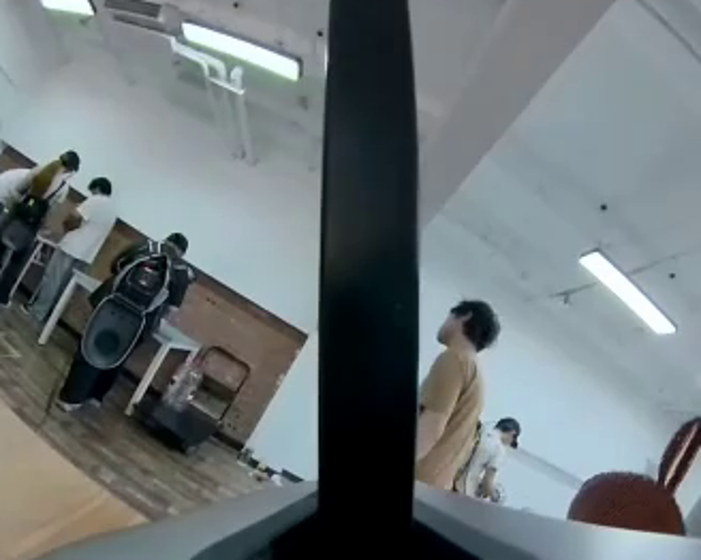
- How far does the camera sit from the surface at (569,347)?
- Depth: 3.6 metres.
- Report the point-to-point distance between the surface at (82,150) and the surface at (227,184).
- It comes to 2.3 metres.
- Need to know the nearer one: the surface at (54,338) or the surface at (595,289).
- Pretty sure it's the surface at (54,338).
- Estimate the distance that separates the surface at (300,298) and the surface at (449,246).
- roughly 1.8 metres
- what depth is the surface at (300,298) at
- It's roughly 3.5 metres from the lens.
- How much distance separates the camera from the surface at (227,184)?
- The depth is 3.8 metres.
